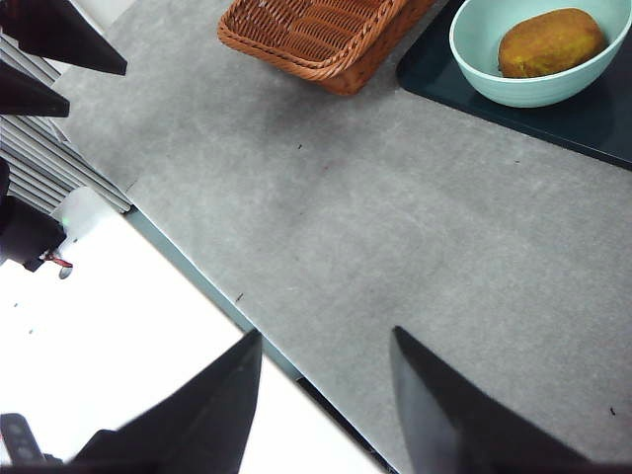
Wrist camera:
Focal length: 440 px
To bring the tool in line with the golden fruit at (551, 41), nudge it right.
The golden fruit at (551, 41) has a depth from the camera of 32 cm.
